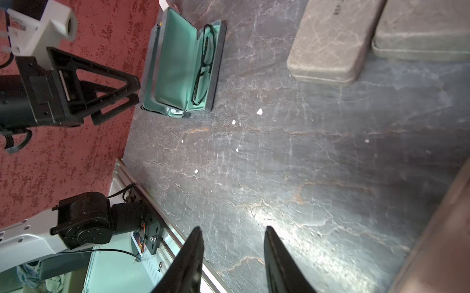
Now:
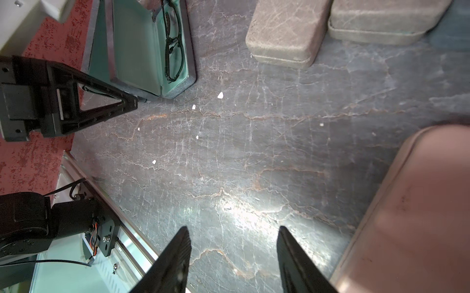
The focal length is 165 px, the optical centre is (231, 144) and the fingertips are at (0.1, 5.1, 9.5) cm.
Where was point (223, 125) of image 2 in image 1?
[263, 139]
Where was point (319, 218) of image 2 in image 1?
[367, 236]
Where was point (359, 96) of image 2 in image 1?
[410, 113]
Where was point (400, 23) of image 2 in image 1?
[454, 42]
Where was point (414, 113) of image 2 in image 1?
out of view
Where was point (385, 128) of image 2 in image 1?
[442, 146]
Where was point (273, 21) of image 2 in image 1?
[315, 45]
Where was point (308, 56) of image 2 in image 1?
[351, 75]
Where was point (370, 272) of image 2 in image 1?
out of view
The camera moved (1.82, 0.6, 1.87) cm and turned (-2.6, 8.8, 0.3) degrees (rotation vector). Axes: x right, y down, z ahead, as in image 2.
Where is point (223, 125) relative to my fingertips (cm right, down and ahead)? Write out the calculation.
In image 1: (263, 139)
Lens distortion: small
Without the rotation = (263, 139) rotated by (2.6, -8.8, -0.3) degrees = (237, 132)
Disparity in x = 237 - 223 = 14 px
Pixels from centre = 237 - 231 = 6 px
Depth = (focal length * move right - pixels from centre * move ahead) / disparity = (165 * 1.82 - 6 * 1.87) / 14 = (300.3 - 11.22) / 14 = 289.08 / 14 = 20.6 cm
Right of the camera ~ -1.0 cm
Down from the camera ~ -2.2 cm
From the fingertips = (right, down, depth) - fingertips = (-1.0, -2.2, 20.6) - (0.1, 5.1, 9.5) = (-1.1, -7.3, 11.1) cm
Between the fingers? no
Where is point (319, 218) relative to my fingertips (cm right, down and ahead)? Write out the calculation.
In image 1: (367, 236)
Lens distortion: small
Without the rotation = (367, 236) rotated by (2.6, -8.8, -0.3) degrees = (327, 217)
Disparity in x = 327 - 319 = 8 px, too small to triangulate
Estimated depth ~ 14.8 cm
Right of the camera ~ 7.9 cm
Down from the camera ~ 6.3 cm
From the fingertips = (right, down, depth) - fingertips = (7.9, 6.3, 14.8) - (0.1, 5.1, 9.5) = (7.8, 1.2, 5.3) cm
Between the fingers? no
